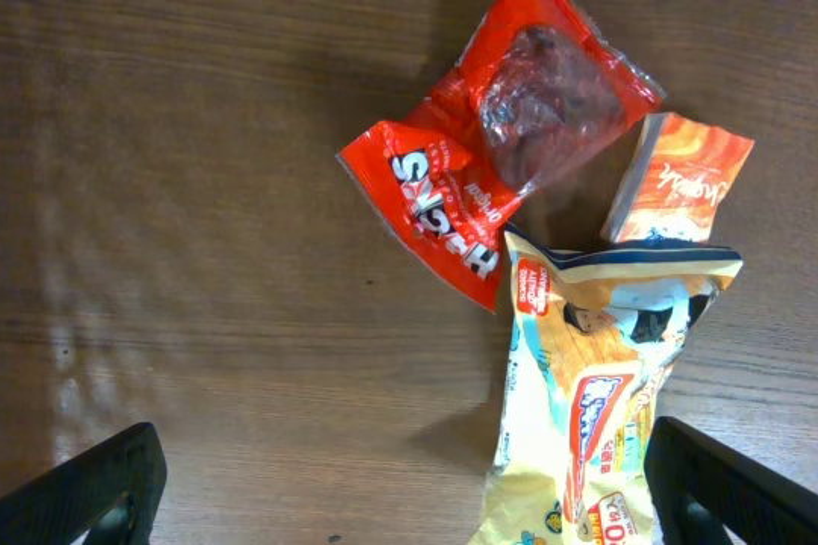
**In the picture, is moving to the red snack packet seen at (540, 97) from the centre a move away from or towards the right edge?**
Towards.

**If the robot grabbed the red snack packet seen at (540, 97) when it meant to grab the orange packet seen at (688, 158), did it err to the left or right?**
Left.

